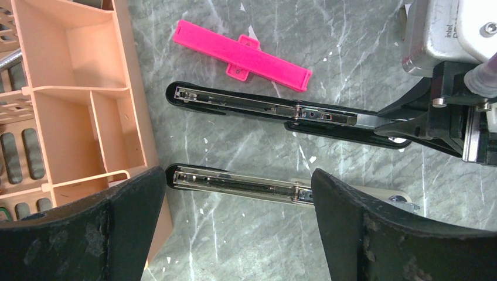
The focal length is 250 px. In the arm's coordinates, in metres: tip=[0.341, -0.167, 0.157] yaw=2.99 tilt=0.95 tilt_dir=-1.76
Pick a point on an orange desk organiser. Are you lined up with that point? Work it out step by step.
Orange desk organiser: pixel (80, 102)
Going straight down, the gripper lands at: (235, 164)
Error right in the picture ≈ -0.159 m
Error up in the picture ≈ 0.062 m
Picture right, in the arm's axes = (cos(yaw), sin(yaw)) = (cos(2.99), sin(2.99)) = (-0.989, 0.151)
Picture up, in the arm's axes = (-sin(yaw), cos(yaw)) = (-0.151, -0.989)
Move = error right * picture right + error up * picture up = -0.159 * (-0.989, 0.151) + 0.062 * (-0.151, -0.989) = (0.148, -0.085) m
Target = tip + move = (0.341, -0.167) + (0.148, -0.085) = (0.489, -0.252) m
Distance to move = sqrt(0.148^2 + (-0.085)^2) = 0.171 m
Lined up (within 0.02 m)? 0.171 >= 0.02, so no
